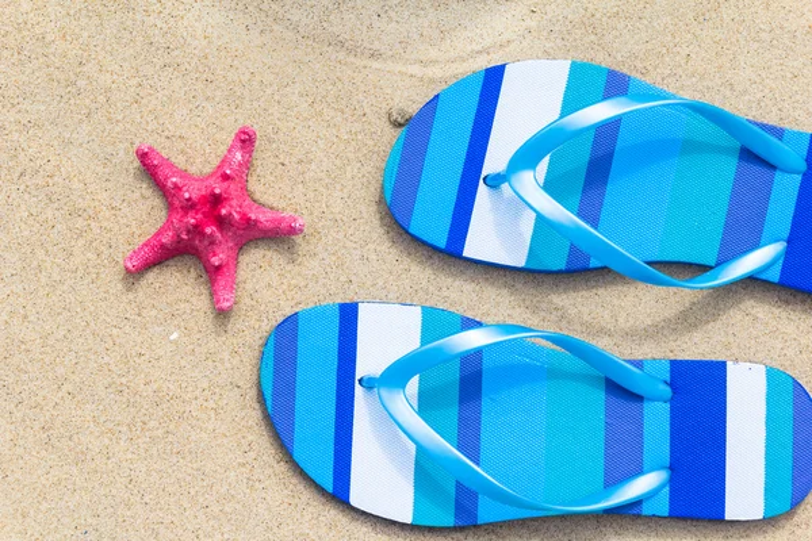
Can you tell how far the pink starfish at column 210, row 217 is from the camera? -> 55.9 cm
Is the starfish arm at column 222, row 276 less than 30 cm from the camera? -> Nope
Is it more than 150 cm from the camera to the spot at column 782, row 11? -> Nope
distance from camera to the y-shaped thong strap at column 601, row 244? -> 53.4 cm
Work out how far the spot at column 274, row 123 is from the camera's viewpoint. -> 58.7 cm
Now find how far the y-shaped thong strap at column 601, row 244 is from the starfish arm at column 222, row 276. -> 17.7 cm
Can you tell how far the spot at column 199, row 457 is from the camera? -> 58.3 cm
